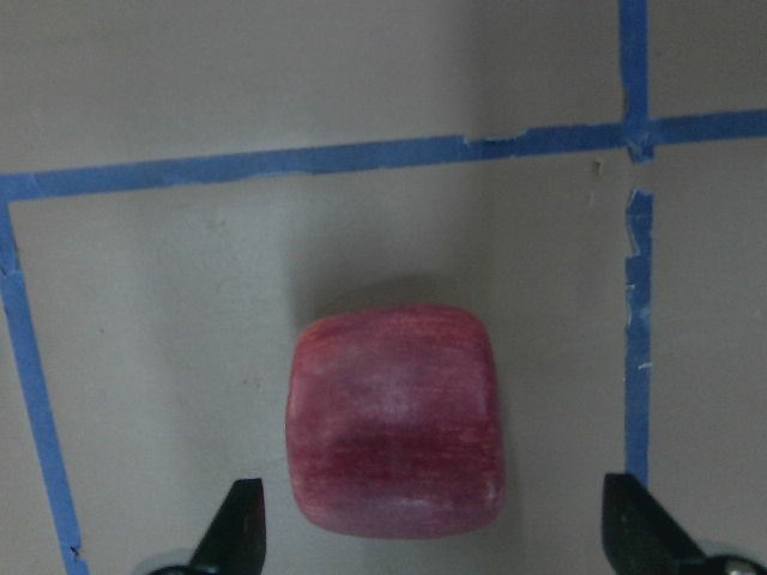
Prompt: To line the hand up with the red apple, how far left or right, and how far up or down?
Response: Left by 11 millimetres / up by 19 millimetres.

